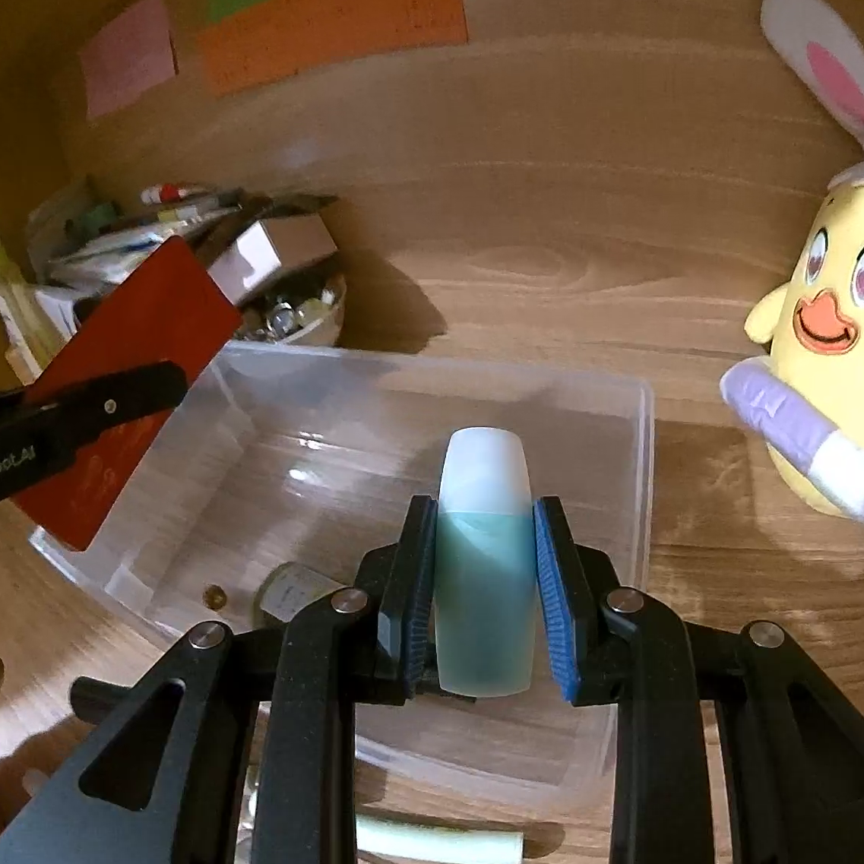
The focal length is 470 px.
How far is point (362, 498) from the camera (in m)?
0.250
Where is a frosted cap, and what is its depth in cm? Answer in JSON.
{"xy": [486, 476], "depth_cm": 12.0}
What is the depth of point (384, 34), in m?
0.220
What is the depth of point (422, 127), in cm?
25.9
